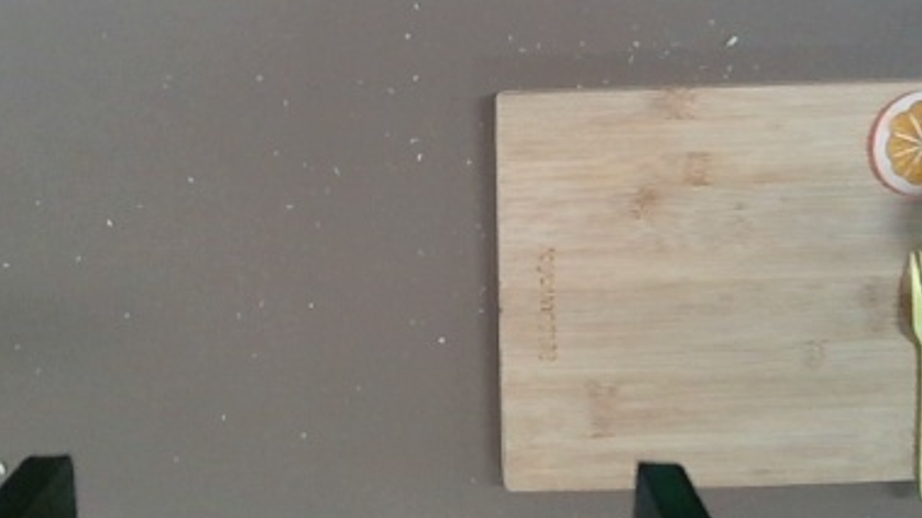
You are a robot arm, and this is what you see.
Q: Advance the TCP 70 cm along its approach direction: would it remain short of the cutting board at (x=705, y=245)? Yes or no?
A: No
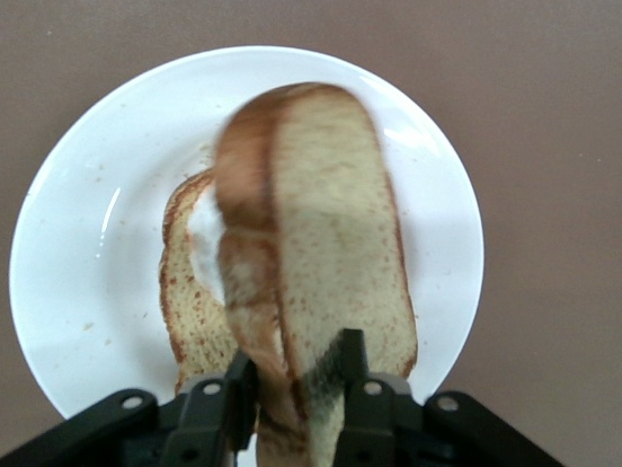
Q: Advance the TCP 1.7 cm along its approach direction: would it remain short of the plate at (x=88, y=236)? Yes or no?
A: Yes
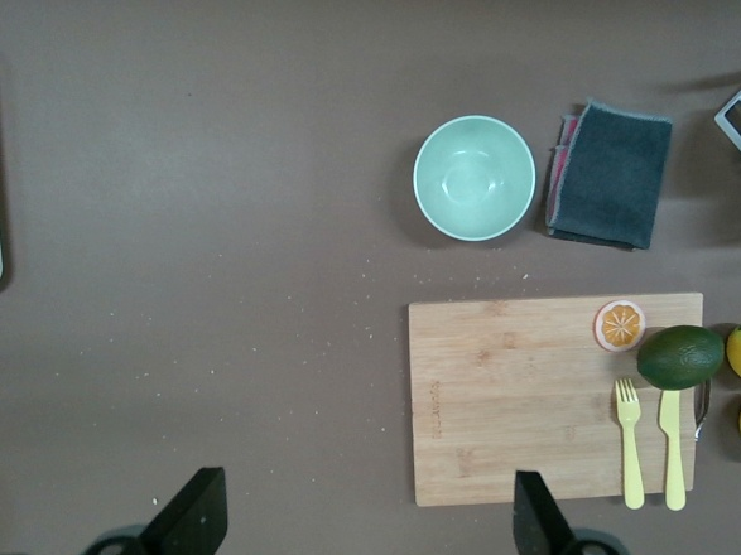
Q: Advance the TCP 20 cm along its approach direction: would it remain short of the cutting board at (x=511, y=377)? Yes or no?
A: Yes
